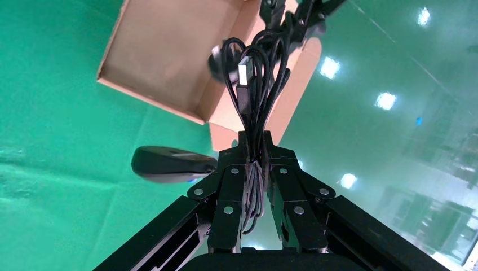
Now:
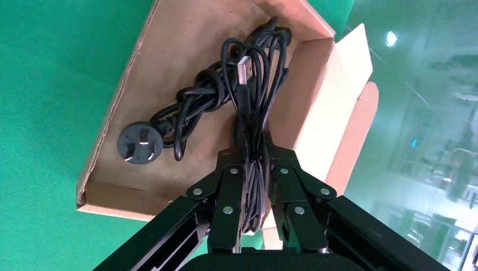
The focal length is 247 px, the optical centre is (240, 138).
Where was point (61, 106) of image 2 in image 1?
[82, 26]
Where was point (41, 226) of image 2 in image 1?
[73, 96]
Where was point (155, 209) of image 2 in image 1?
[135, 91]
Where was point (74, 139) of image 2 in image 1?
[89, 47]
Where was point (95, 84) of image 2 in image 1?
[101, 15]
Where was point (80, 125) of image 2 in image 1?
[93, 38]
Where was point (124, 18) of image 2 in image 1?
out of view
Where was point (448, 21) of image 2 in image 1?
out of view
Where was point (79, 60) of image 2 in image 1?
out of view
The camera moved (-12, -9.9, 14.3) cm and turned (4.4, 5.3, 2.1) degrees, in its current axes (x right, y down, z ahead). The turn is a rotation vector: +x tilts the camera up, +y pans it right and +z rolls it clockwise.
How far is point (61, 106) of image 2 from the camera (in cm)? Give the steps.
Match in image 1: (82, 26)
Lens distortion: small
With the camera's turn undone = (82, 26) rotated by (-4.4, -5.3, -2.1) degrees = (50, 48)
Disparity in y = 48 - 106 = -58 px
Pixels from centre = 48 - 138 = -90 px
Depth = (focal length * move down - pixels from centre * move ahead) / disparity = (247 * (-9.9) - (-90) * 14.3) / (-58) = (-2445.3 - (-1287)) / (-58) = -1158.3 / (-58) = 20.0 cm
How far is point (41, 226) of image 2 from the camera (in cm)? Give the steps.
Match in image 1: (73, 96)
Lens distortion: small
With the camera's turn undone = (73, 96) rotated by (-4.4, -5.3, -2.1) degrees = (38, 120)
Disparity in y = 120 - 226 = -106 px
Pixels from centre = 120 - 138 = -18 px
Depth = (focal length * move down - pixels from centre * move ahead) / disparity = (247 * (-9.9) - (-18) * 14.3) / (-106) = (-2445.3 - (-257.4)) / (-106) = -2187.9 / (-106) = 20.6 cm
